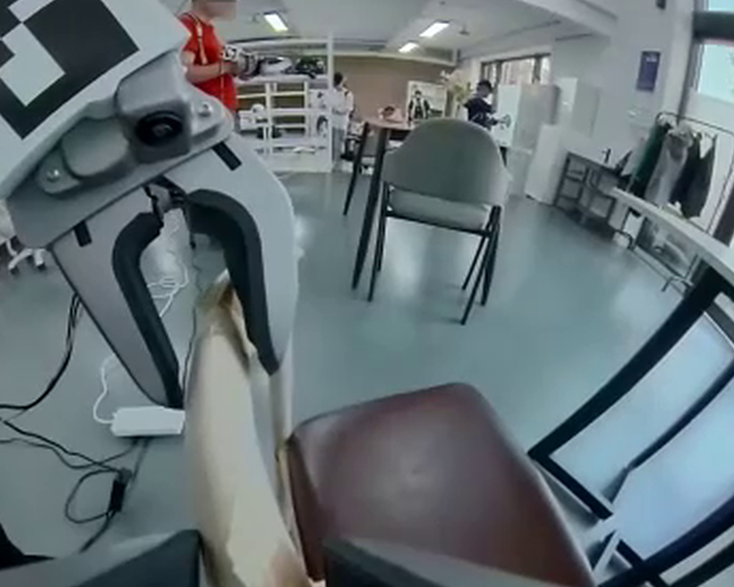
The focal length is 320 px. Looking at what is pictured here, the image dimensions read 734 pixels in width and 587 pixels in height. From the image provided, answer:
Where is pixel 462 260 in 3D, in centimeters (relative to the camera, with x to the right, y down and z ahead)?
(60.8, -21.7, 215.4)

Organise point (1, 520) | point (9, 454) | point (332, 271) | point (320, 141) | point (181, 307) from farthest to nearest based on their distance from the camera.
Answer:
point (320, 141), point (332, 271), point (181, 307), point (9, 454), point (1, 520)

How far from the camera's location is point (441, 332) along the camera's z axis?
4.743 feet

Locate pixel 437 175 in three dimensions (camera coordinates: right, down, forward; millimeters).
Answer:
(253, -415, 1187)

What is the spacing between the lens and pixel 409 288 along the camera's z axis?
1730 millimetres

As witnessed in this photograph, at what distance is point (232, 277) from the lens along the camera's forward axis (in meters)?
0.167

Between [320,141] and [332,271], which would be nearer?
[332,271]

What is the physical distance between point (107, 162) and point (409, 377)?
1.171 meters

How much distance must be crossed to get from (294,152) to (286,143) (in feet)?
0.516

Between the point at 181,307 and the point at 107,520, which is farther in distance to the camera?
the point at 181,307

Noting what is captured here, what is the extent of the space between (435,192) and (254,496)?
1246 millimetres

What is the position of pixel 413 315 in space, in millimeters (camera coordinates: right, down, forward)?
(215, 98, 1522)

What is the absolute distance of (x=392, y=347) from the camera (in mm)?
1309

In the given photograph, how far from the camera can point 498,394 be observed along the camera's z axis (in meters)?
1.193

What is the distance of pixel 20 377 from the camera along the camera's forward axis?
784 mm

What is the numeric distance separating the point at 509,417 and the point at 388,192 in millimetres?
998

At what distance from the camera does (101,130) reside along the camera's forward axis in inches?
3.73

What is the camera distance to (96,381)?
0.860m

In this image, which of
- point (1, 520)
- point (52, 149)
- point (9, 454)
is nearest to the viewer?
point (52, 149)

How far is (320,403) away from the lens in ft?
3.305

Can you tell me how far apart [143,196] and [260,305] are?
0.229 ft

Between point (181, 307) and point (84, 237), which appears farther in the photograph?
point (181, 307)

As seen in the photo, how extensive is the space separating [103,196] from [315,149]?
439.6cm
